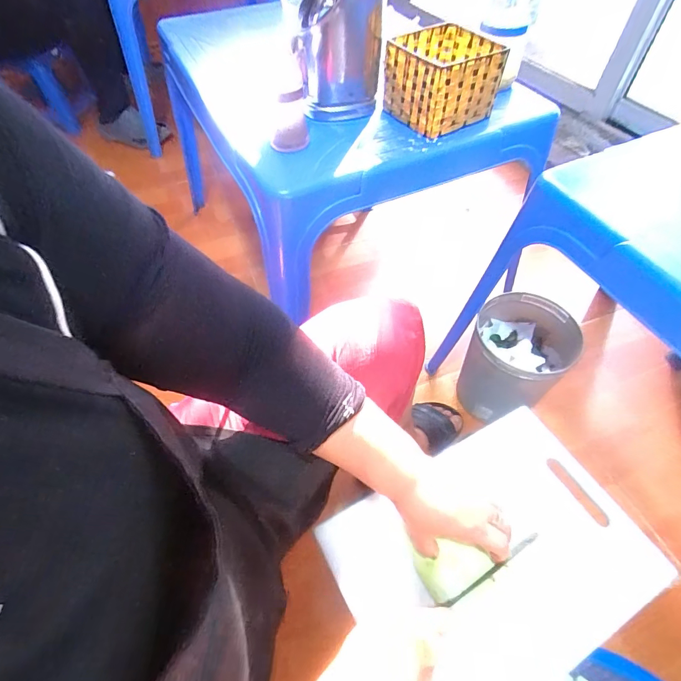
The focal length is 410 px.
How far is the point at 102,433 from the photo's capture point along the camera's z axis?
18.5 cm

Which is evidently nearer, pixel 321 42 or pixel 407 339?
pixel 407 339

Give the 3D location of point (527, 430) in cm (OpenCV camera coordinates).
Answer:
(26.0, 12.5, 57.4)

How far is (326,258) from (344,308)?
31.08 inches

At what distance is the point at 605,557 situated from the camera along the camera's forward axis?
0.483 metres

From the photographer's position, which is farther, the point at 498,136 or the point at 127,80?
the point at 127,80

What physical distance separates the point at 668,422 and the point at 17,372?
1.114 metres

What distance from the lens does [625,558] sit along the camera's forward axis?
48.1 centimetres

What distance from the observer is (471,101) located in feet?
1.910

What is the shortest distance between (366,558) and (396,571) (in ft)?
0.122

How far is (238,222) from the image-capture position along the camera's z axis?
127.7 cm

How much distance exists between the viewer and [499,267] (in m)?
0.670

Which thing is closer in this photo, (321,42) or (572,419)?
(321,42)

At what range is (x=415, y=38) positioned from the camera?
25.37 inches

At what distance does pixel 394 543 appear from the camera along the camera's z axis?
49.9cm

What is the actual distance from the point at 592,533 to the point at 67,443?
567 mm

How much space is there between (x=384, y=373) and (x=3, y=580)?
0.357 meters

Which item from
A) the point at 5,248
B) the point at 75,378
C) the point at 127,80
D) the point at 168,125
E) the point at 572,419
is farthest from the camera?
the point at 168,125

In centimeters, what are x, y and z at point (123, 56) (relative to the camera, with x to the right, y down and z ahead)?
(-67.6, -88.3, 128.3)

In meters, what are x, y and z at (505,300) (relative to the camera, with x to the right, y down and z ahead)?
(0.317, -0.077, 0.791)

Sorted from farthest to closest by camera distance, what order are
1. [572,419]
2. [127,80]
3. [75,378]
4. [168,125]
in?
[168,125], [127,80], [572,419], [75,378]

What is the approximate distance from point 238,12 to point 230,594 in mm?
1228

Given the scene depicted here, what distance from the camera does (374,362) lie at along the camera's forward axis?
44.6cm
